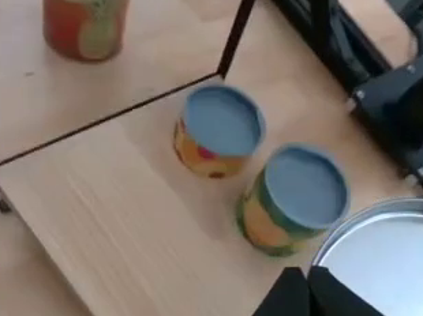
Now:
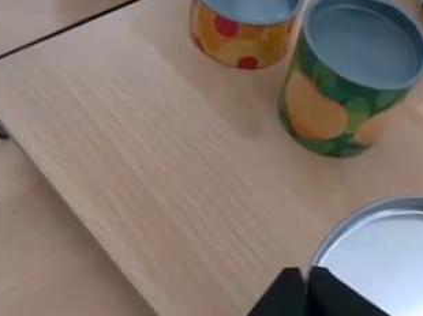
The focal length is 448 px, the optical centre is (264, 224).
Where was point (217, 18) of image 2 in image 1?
[199, 147]
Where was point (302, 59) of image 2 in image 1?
[260, 194]
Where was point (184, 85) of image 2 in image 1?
[166, 190]
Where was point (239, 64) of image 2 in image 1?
[209, 175]
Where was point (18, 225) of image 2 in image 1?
[18, 291]
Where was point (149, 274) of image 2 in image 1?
out of view
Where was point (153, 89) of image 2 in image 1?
[142, 192]
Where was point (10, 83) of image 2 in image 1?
[27, 181]
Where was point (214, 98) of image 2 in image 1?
[189, 203]
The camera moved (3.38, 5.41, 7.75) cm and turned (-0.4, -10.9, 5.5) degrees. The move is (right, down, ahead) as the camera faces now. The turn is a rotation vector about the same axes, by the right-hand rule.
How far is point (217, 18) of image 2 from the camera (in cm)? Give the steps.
Match in image 1: (199, 147)
Lens distortion: small
Corrected for the turn = (199, 147) rotated by (0.4, 10.9, -5.5) degrees = (277, 147)
Disparity in y = 147 − 18 = 129 px
Pixels from centre = 147 − 224 = -77 px
Depth = (focal length × move down − pixels from centre × move ahead) ÷ disparity = (448 × 5.41 − (-77) × 7.75) ÷ 129 = (2423.68 − (-596.75)) ÷ 129 = 3020.43 ÷ 129 = 23.4 cm
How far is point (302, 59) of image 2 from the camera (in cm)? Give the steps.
Match in image 1: (260, 194)
Lens distortion: small
Corrected for the turn = (260, 194) rotated by (0.4, 10.9, -5.5) degrees = (343, 187)
Disparity in y = 187 − 59 = 128 px
Pixels from centre = 187 − 224 = -37 px
Depth = (focal length × move down − pixels from centre × move ahead) ÷ disparity = (448 × 5.41 − (-37) × 7.75) ÷ 128 = (2423.68 − (-286.75)) ÷ 128 = 2710.43 ÷ 128 = 21.2 cm
